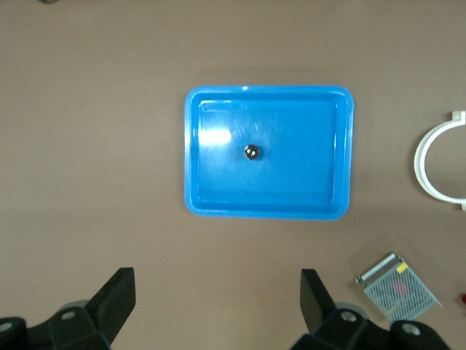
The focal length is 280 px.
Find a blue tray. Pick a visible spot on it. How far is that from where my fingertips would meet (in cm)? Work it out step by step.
Where the fingertips would meet: pixel (217, 285), depth ≈ 16.4 cm
Blue tray: pixel (295, 178), depth ≈ 59.4 cm
Ahead = object depth - fingertip depth = 59.4 - 16.4 = 43.0 cm
Right of the fingertips ≈ 13.6 cm
Down from the fingertips ≈ -6.2 cm
Total distance = sqrt(ahead^2 + right^2 + down^2) = sqrt(43.0^2 + 13.6^2 + (-6.2)^2) = 45.5 cm
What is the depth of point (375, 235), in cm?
59.3
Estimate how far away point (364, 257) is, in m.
0.60
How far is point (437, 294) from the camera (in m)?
0.59
